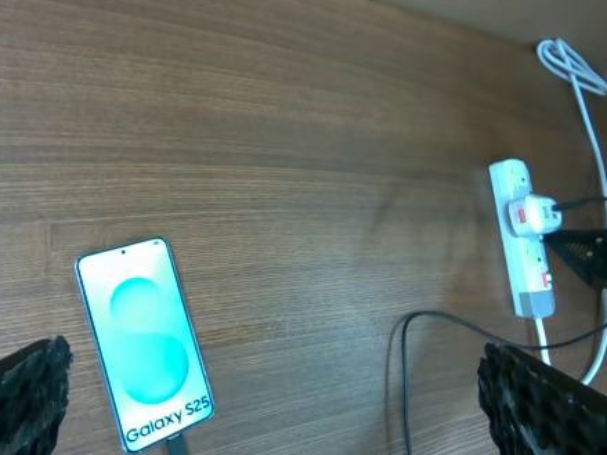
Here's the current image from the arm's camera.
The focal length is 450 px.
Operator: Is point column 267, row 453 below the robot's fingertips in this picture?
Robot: yes
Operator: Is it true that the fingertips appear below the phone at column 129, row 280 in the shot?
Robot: yes
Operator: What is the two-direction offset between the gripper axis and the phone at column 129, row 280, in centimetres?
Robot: left: 11.4 cm; down: 12.5 cm
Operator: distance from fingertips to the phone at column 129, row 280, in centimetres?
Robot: 26.7 cm
